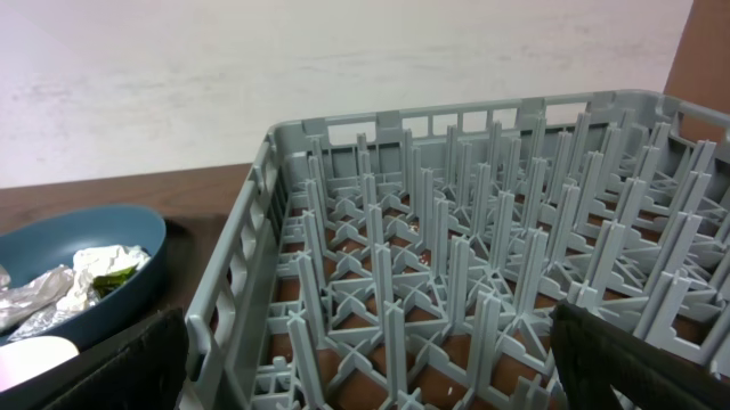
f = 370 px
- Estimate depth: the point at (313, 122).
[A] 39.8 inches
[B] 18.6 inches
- B
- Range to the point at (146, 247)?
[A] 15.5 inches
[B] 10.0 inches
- A
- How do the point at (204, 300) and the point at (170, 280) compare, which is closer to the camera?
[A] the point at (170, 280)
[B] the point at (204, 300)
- B
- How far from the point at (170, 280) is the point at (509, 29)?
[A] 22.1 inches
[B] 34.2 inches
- A
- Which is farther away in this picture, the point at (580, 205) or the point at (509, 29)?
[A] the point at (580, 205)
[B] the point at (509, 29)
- B
